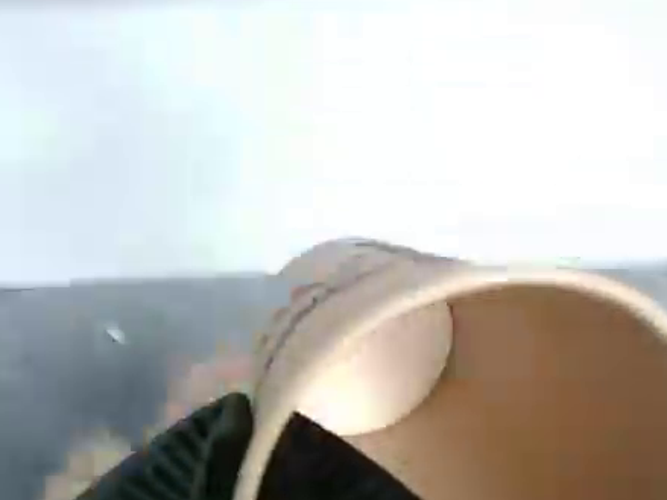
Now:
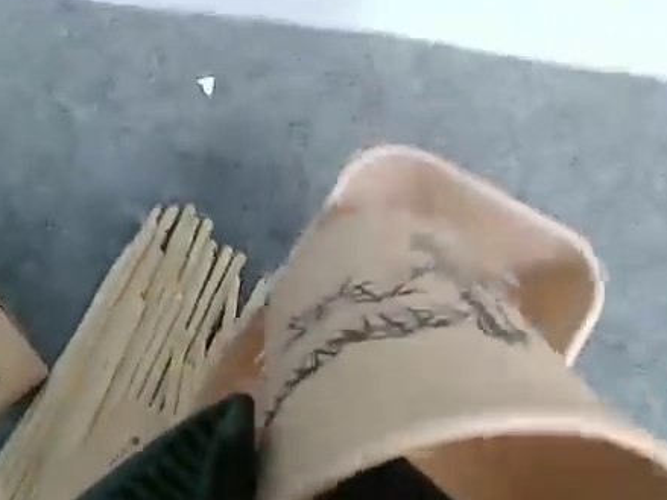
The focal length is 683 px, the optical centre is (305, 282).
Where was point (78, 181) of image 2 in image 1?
[9, 431]
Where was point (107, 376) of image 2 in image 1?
out of view
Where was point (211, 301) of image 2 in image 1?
out of view
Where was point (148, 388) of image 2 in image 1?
out of view
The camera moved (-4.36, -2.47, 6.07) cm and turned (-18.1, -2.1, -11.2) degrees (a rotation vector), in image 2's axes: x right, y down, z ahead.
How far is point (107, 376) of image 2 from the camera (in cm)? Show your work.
Same point in image 1: out of view, so can't triangulate
Depth by eye ≈ 32.0 cm
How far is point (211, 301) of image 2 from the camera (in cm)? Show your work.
Same point in image 1: out of view, so can't triangulate
Depth by eye ≈ 33.4 cm
